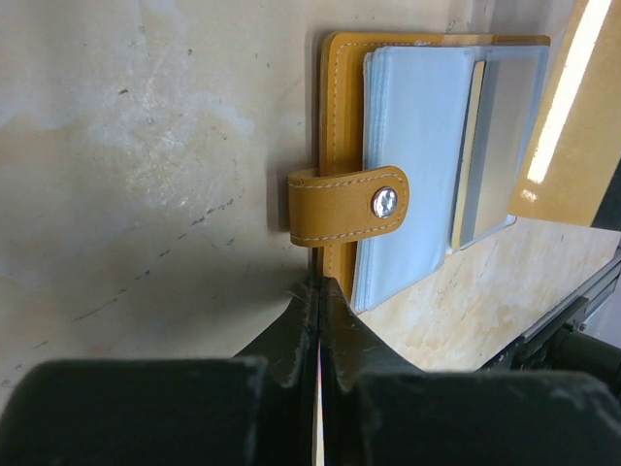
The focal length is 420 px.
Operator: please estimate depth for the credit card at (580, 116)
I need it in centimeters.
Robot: About 15.2 cm.
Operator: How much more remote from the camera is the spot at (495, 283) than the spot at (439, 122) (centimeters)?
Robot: About 13.1 cm.
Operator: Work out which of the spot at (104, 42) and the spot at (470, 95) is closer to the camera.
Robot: The spot at (104, 42).
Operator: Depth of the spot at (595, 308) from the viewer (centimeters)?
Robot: About 58.1 cm.
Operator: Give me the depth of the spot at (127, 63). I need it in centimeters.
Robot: About 9.0 cm.
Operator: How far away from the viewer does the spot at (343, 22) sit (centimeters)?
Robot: About 12.7 cm.
